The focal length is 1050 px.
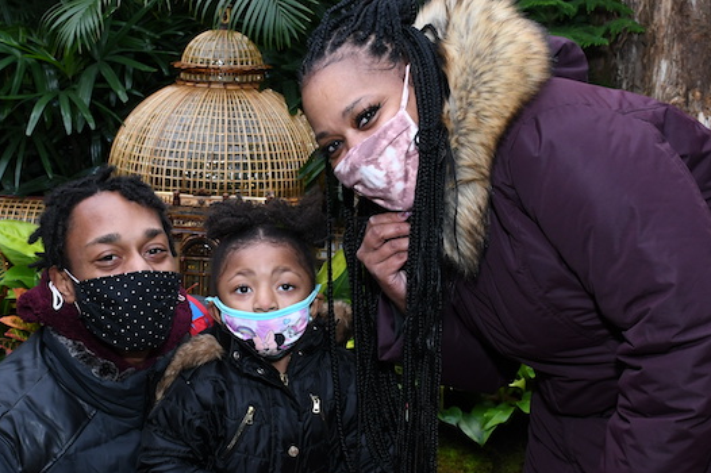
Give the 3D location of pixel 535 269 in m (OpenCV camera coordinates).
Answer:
(0.32, 0.06, 1.87)

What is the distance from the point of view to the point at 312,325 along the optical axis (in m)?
2.49

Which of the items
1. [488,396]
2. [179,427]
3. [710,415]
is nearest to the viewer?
[710,415]

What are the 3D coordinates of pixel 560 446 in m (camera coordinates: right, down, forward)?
(0.42, 0.43, 2.15)

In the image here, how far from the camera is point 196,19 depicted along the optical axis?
611cm

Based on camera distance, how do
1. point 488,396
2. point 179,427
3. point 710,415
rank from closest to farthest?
point 710,415 → point 179,427 → point 488,396

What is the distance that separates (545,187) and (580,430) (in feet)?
1.88

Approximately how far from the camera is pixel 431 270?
2036 millimetres

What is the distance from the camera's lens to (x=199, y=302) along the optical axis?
329cm

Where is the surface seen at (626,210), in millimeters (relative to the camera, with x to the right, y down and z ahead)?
(429, -42, 1695)

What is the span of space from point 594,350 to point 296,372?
794mm

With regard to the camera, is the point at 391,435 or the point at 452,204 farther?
the point at 391,435

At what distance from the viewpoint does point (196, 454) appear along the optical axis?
2316mm

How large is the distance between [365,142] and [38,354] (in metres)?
1.01

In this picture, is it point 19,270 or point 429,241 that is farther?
point 19,270

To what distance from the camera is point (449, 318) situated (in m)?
2.21

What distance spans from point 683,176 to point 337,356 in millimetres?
1021

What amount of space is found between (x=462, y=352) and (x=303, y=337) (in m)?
0.41

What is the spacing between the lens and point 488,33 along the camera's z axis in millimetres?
1925

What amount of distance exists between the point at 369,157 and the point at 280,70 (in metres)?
4.25

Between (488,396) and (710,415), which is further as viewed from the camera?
(488,396)

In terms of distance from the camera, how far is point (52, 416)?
2329 millimetres

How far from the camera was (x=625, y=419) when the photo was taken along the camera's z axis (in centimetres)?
178
